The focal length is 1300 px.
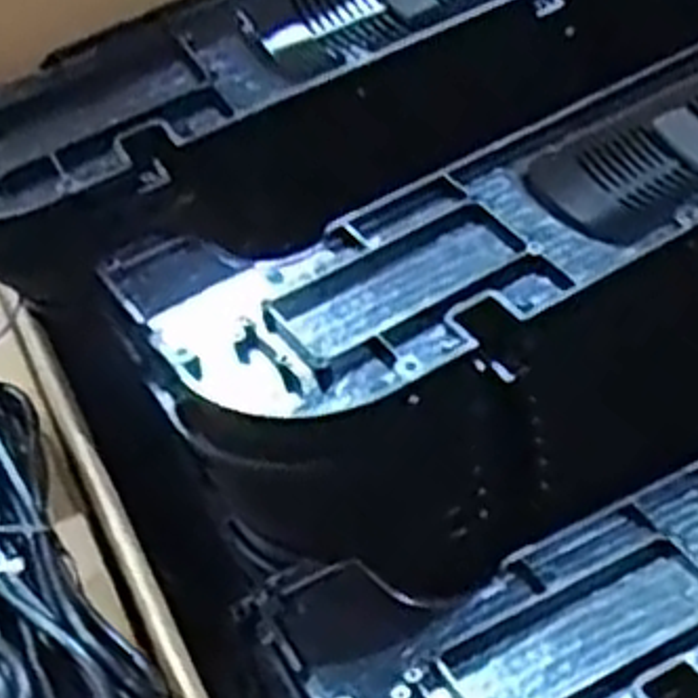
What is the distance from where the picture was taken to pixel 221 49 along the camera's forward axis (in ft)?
2.306

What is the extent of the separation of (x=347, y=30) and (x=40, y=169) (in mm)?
185

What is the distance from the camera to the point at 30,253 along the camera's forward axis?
0.657 m

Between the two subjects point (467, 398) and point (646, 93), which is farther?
point (646, 93)

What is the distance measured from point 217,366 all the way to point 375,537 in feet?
0.355

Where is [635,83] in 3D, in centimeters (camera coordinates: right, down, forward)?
(15.7, -14.5, 71.1)

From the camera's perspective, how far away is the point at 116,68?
2.293 ft

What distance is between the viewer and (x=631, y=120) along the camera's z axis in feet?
2.283

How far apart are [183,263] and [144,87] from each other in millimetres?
102

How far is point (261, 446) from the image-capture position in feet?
1.870

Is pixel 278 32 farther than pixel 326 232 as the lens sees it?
Yes

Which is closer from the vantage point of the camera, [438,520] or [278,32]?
[438,520]

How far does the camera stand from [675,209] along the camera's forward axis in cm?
62.3

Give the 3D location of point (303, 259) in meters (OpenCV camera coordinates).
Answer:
(-0.022, -0.044, 0.647)

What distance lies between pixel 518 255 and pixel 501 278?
21 millimetres

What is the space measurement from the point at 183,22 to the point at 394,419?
0.278 m

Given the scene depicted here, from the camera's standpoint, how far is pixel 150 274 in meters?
0.651

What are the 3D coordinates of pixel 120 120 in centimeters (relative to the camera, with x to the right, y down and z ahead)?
(-11.6, -11.6, 67.2)

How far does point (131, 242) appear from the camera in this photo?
0.658 metres

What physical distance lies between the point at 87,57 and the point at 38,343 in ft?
0.510

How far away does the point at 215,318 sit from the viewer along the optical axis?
621 millimetres
